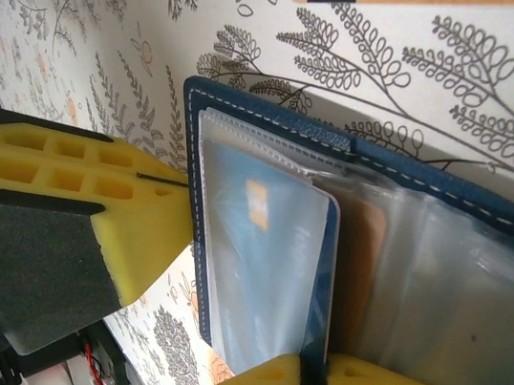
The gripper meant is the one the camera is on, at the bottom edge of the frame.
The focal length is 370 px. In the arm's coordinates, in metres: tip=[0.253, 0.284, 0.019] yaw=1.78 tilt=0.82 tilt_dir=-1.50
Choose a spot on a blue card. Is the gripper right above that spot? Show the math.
Blue card: at (277, 277)
Going straight down, the gripper lands at: (320, 366)
Error right in the picture ≈ -0.010 m
Error up in the picture ≈ 0.024 m
Picture right, in the arm's axes = (cos(yaw), sin(yaw)) = (cos(1.78), sin(1.78)) = (-0.208, 0.978)
Picture up, in the arm's axes = (-sin(yaw), cos(yaw)) = (-0.978, -0.208)
Move = error right × picture right + error up × picture up = -0.010 × (-0.208, 0.978) + 0.024 × (-0.978, -0.208) = (-0.021, -0.015) m
New position = tip + move = (0.253, 0.284) + (-0.021, -0.015) = (0.232, 0.269) m
Distance to move = √((-0.021)² + (-0.015)²) = 0.026 m
Lined up (within 0.02 m)? 0.026 ≥ 0.02, so no
